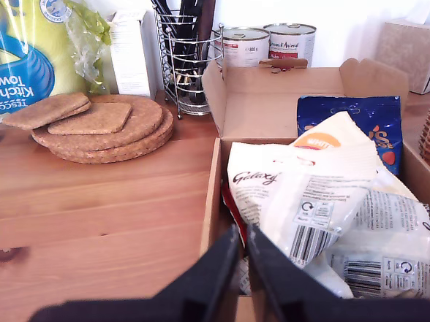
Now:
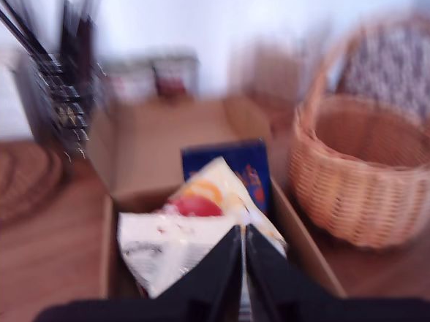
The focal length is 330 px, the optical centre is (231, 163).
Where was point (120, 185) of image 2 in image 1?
[229, 133]
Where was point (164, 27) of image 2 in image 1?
[284, 0]
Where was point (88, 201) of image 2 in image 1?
[193, 154]
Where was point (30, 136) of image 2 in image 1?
[148, 95]
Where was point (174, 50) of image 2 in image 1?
[291, 25]
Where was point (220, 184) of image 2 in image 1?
[342, 137]
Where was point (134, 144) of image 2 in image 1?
[244, 104]
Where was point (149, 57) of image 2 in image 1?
[265, 31]
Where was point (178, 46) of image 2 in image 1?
[296, 21]
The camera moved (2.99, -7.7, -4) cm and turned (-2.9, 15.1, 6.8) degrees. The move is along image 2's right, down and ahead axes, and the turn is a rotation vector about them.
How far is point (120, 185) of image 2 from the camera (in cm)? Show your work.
Same point in image 1: (229, 133)
Lens distortion: small
With the camera's turn undone = (229, 133) rotated by (2.9, -15.1, -6.8) degrees = (135, 120)
Parallax in y = 120 - 185 = -65 px
Pixels from centre = 120 - 163 = -43 px
Depth = (focal length * move down - pixels from centre * move ahead) / parallax = (330 * (-7.7) - (-43) * (-4)) / (-65) = (-2541 - 172) / (-65) = -2713 / (-65) = 41.7 cm
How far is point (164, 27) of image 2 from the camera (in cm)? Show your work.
Same point in image 1: (284, 0)
Lens distortion: small
With the camera's turn undone = (284, 0) rotated by (2.9, -15.1, -6.8) degrees = (176, -21)
Parallax in y = -21 - 27 = -48 px
Pixels from centre = -21 - 163 = -184 px
Depth = (focal length * move down - pixels from centre * move ahead) / parallax = (330 * (-7.7) - (-184) * (-4)) / (-48) = (-2541 - 736) / (-48) = -3277 / (-48) = 68.3 cm
